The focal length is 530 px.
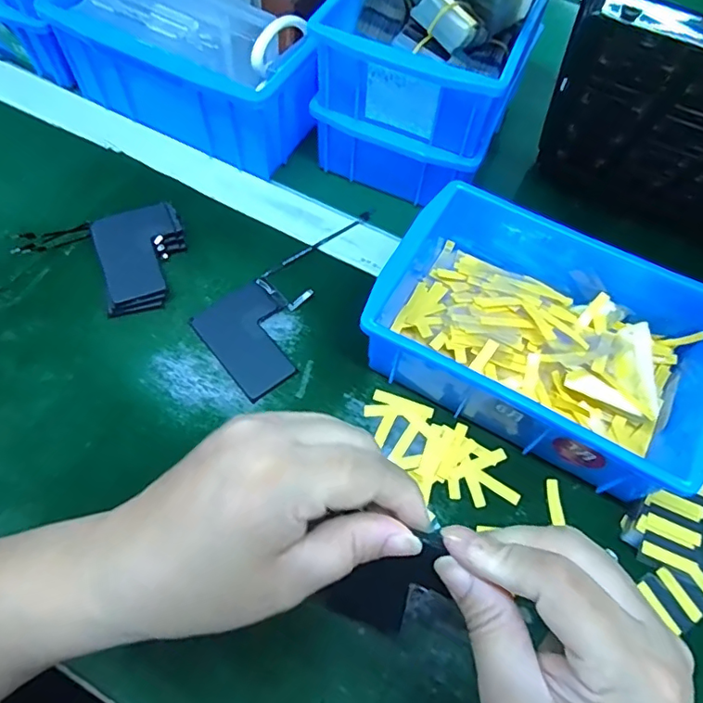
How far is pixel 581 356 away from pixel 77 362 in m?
0.327

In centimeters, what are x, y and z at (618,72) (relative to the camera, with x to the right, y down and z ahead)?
(14.6, -15.3, 29.3)

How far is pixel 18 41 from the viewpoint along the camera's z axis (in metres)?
0.461

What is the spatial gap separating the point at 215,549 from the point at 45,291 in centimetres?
28.4

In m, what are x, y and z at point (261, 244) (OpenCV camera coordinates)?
(-0.068, -0.081, 0.403)

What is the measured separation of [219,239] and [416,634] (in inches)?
11.80

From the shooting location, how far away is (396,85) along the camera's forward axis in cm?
35.5

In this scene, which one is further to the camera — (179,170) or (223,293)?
(179,170)

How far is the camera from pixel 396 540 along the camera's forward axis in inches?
7.78

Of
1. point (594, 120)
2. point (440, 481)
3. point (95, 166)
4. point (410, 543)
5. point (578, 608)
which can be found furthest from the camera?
point (95, 166)

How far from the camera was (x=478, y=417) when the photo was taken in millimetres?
346

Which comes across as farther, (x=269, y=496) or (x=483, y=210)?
(x=483, y=210)

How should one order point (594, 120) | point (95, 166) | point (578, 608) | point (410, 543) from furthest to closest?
point (95, 166) > point (594, 120) > point (410, 543) > point (578, 608)

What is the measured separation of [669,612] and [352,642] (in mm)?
179

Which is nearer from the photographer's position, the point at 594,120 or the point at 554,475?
the point at 554,475

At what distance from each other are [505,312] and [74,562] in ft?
0.921

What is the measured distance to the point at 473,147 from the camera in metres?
0.372

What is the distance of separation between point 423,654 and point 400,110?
1.104ft

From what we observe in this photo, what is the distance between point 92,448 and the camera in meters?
0.321

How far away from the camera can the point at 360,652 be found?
0.920 feet

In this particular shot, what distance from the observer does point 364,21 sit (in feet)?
1.271

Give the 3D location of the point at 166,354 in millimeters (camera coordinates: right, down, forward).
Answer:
(-123, 2, 355)

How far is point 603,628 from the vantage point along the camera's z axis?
0.536ft
